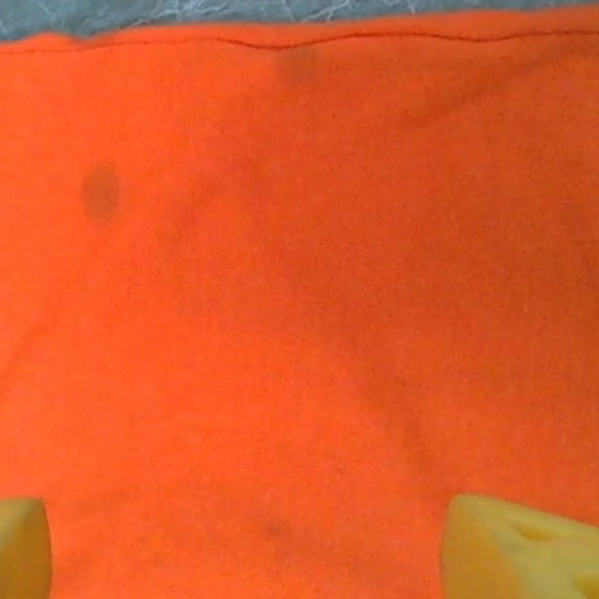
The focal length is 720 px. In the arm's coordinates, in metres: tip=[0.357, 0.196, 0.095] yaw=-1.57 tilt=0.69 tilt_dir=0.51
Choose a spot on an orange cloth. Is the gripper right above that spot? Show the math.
Orange cloth: pixel (240, 294)
Spot straight below the gripper: (367, 459)
Offset right in the image ≈ -0.031 m
Offset up in the image ≈ 0.038 m
Image right, in the arm's axes = (cos(yaw), sin(yaw)) = (cos(-1.57), sin(-1.57)) = (0.001, -1.000)
Image up, in the arm's axes = (-sin(yaw), cos(yaw)) = (1.000, 0.001)
Move = offset right × image right + offset up × image up = -0.031 × (0.001, -1.000) + 0.038 × (1.000, 0.001) = (0.038, 0.031) m
New position = tip + move = (0.357, 0.196) + (0.038, 0.031) = (0.395, 0.227) m
Length of the move = √(0.038² + 0.031²) = 0.049 m
Lined up (within 0.02 m)? 0.049 ≥ 0.02, so no
